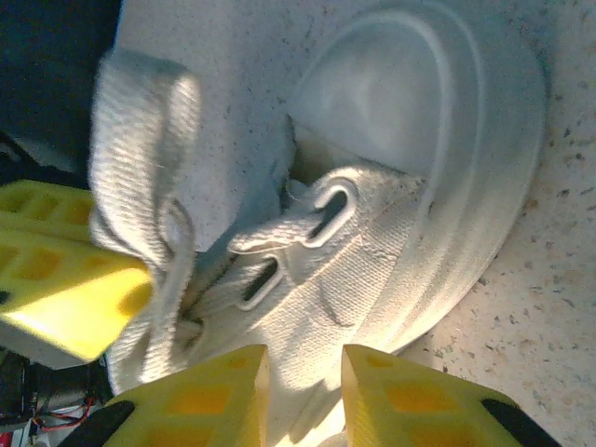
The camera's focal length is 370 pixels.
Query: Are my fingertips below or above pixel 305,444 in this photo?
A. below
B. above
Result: B
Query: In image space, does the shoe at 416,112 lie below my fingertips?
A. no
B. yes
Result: A
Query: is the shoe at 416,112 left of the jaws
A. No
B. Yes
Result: A
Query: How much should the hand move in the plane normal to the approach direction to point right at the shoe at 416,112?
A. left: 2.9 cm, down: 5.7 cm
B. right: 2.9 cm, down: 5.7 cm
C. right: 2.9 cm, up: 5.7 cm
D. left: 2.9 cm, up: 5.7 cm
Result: C
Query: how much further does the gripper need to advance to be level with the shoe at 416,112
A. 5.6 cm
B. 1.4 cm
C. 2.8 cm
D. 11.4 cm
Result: C
